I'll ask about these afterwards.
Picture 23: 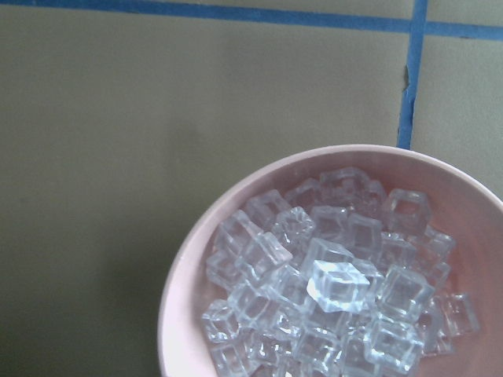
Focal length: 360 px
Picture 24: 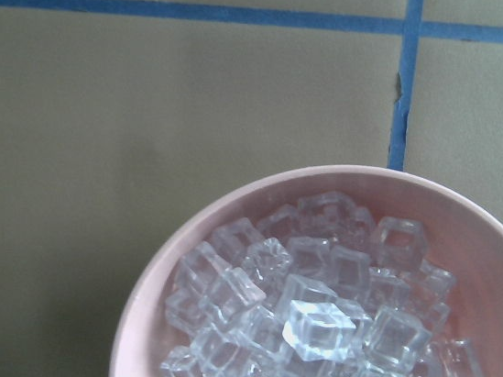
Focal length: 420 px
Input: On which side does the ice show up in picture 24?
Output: right
